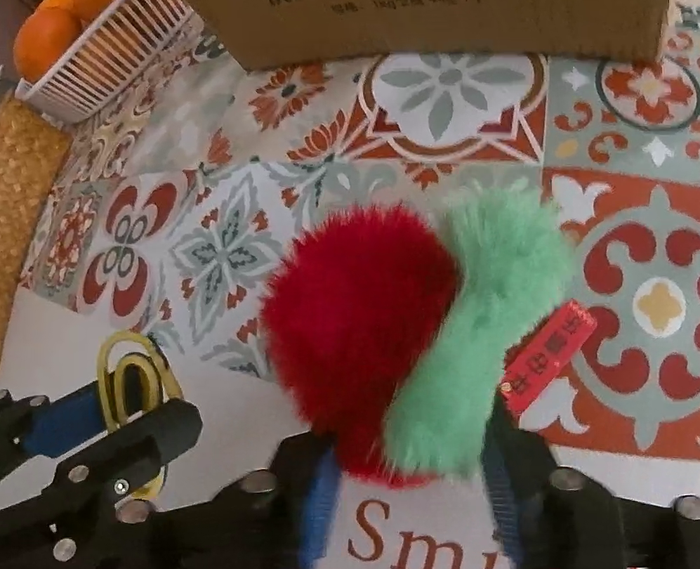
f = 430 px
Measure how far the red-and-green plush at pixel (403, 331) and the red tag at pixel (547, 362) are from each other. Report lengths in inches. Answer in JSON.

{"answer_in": 2.4}

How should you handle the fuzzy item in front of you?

Close the gripper gently around its soft body, and avoid pulling on the attached tag.

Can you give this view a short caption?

A robot gripper reaches toward a fluffy plush item on a colorful tile-patterned surface.

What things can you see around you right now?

I can see a fluffy red and green item with a red tag, a coiled yellow cord, a cardboard box, a white basket with orange fruit, and a patterned table covering.

